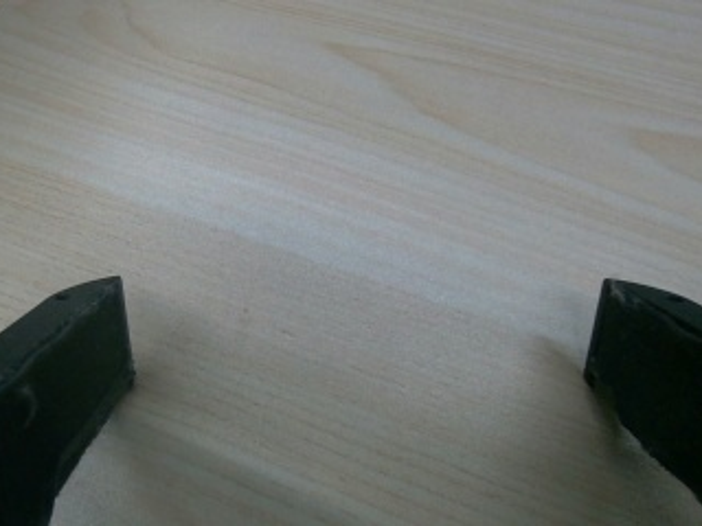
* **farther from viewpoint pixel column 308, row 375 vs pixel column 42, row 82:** Pixel column 42, row 82
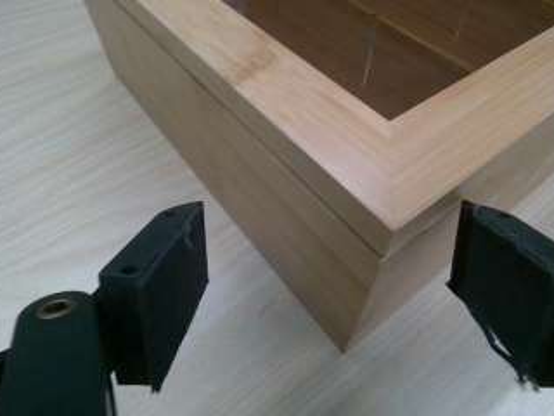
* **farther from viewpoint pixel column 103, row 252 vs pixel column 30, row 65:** Pixel column 30, row 65
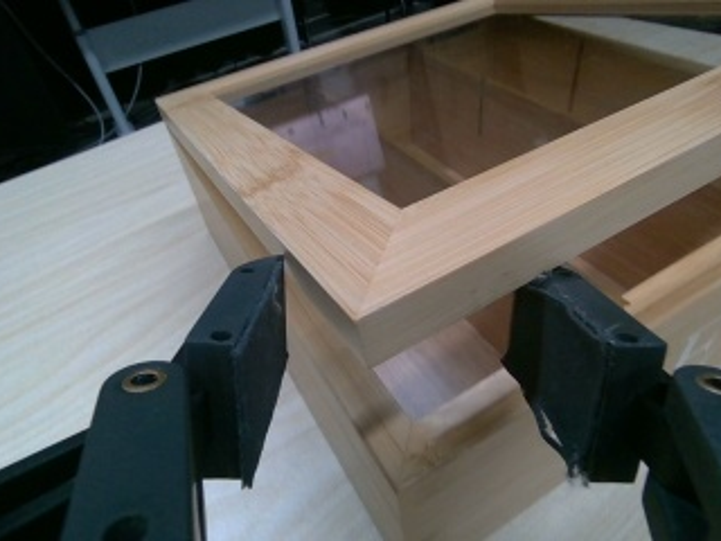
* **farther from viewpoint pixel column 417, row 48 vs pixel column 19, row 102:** Pixel column 19, row 102
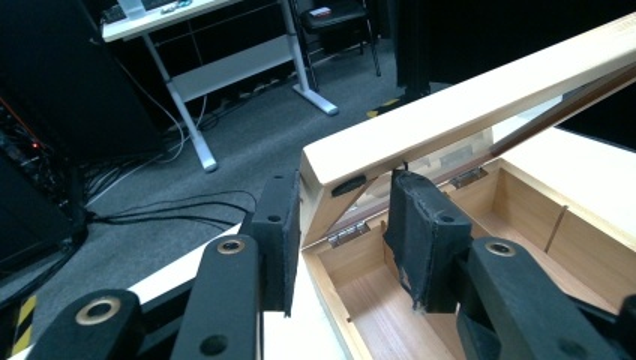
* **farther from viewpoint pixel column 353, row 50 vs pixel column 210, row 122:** Pixel column 353, row 50
